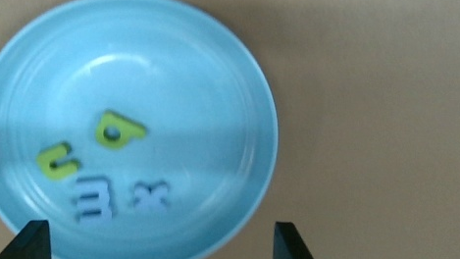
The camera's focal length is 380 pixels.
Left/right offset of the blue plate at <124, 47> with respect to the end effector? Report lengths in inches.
left: 1.2
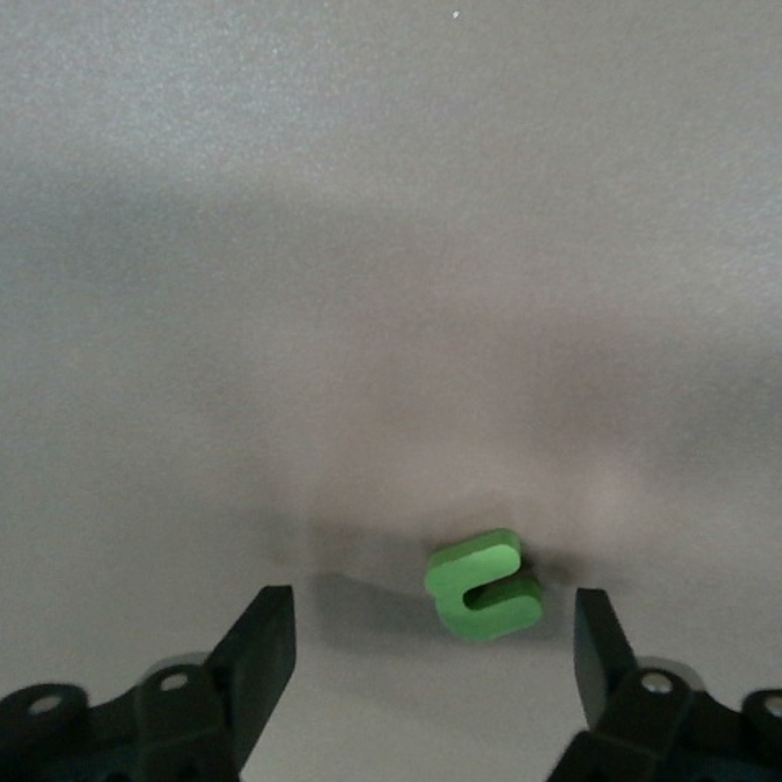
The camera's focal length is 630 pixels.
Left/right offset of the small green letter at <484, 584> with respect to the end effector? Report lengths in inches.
right: 0.5
